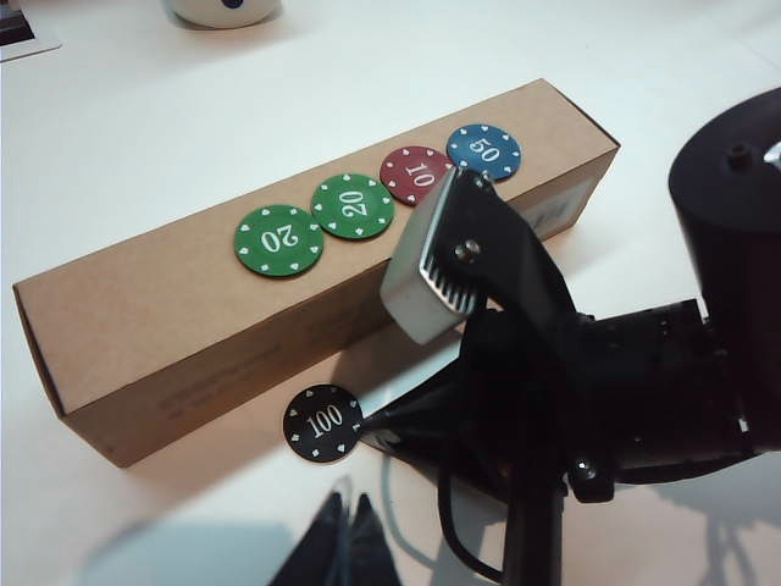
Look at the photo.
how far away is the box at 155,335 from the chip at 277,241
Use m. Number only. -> 0.062
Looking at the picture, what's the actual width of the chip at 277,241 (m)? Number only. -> 0.038
